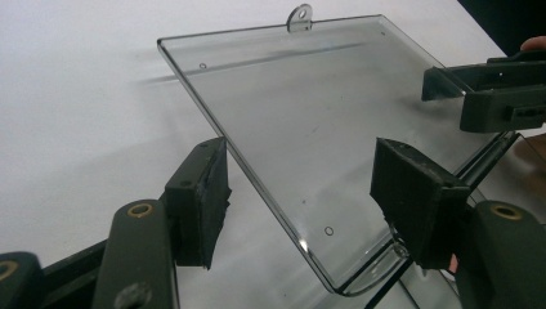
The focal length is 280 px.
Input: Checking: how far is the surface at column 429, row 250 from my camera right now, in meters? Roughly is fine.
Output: 0.07 m.
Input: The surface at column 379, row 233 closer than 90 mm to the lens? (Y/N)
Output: N.
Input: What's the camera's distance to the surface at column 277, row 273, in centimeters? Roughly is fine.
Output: 12 cm.
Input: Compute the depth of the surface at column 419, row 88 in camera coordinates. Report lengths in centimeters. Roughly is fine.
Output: 24 cm.
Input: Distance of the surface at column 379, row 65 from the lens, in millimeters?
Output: 235 mm.
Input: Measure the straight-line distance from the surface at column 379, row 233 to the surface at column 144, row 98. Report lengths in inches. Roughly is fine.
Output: 5 in.
